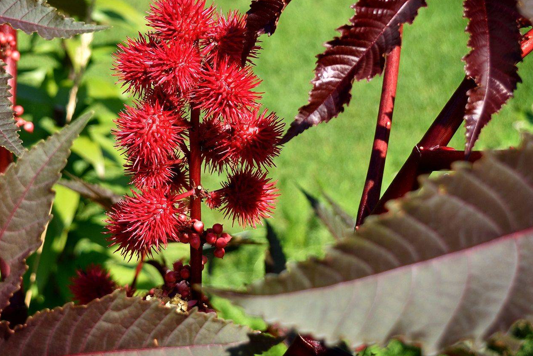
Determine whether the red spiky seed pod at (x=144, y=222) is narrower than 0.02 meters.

No.

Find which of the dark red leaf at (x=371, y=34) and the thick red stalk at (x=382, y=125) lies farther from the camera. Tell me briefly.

I think the thick red stalk.

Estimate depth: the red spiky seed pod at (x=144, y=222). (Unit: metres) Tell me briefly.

Approximately 0.373 meters.

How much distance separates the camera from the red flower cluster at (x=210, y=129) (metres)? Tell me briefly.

Close to 0.370 meters.

